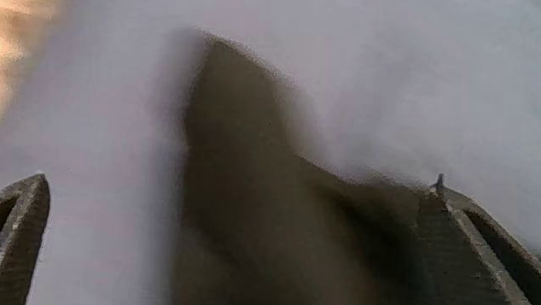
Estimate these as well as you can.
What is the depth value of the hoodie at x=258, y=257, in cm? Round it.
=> 36 centimetres
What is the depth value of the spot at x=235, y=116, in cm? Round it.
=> 40 centimetres
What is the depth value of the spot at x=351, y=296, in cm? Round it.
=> 37 centimetres
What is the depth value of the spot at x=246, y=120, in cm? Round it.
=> 40 centimetres
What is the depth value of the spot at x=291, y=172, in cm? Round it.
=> 39 centimetres
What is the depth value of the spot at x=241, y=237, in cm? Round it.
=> 36 centimetres
